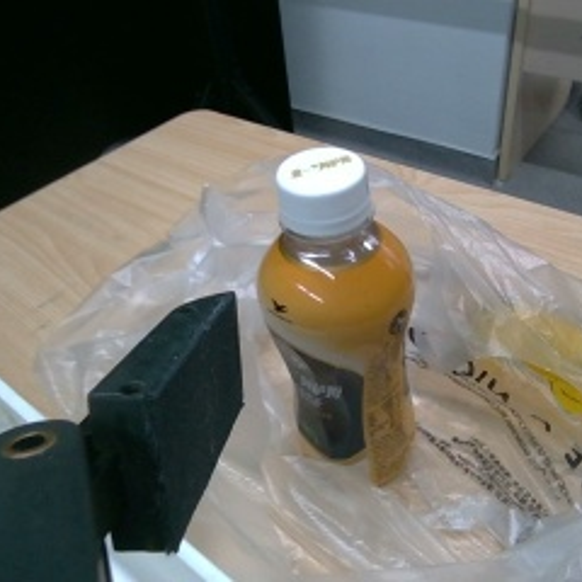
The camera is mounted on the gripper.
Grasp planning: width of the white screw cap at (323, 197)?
~2.8 cm
